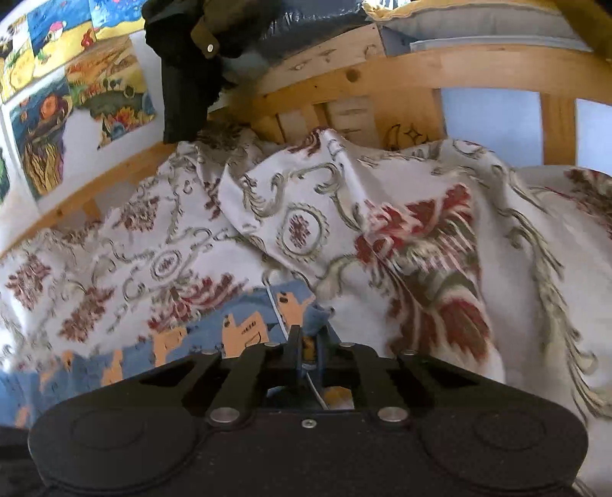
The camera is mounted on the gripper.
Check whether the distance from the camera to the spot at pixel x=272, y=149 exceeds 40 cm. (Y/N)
Y
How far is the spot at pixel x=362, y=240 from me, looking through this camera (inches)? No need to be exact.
10 in
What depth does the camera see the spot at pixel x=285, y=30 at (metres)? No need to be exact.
0.40 m
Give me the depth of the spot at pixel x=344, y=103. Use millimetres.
459 mm
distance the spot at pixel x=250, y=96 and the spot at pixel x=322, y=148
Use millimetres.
473 mm
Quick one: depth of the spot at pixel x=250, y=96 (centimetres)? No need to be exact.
66 cm
